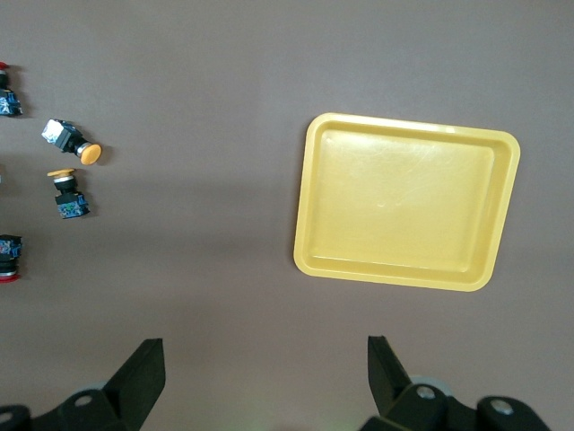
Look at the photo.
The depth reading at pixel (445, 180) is 57.0 centimeters.
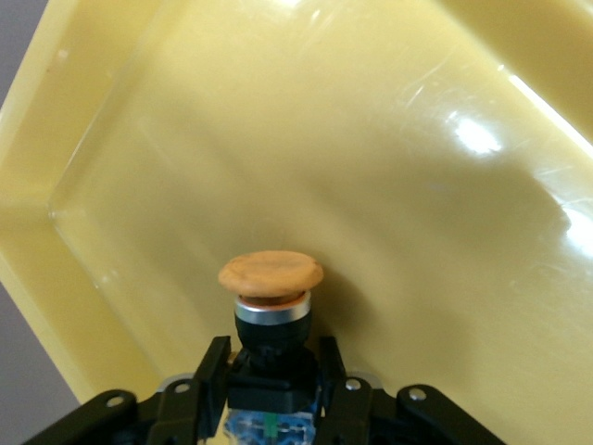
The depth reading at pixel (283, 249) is 15.9 centimeters.
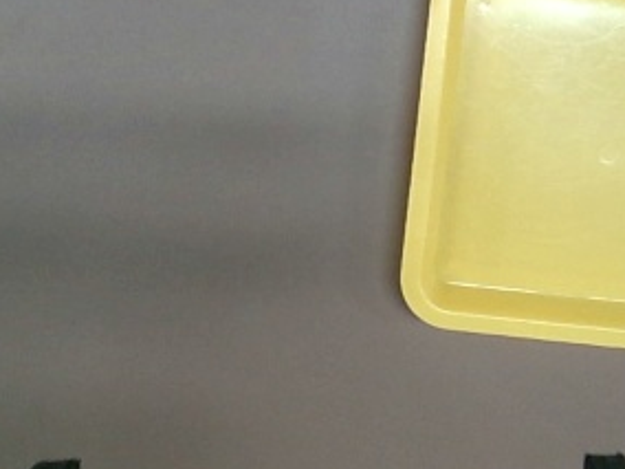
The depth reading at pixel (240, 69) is 59.4 centimeters.
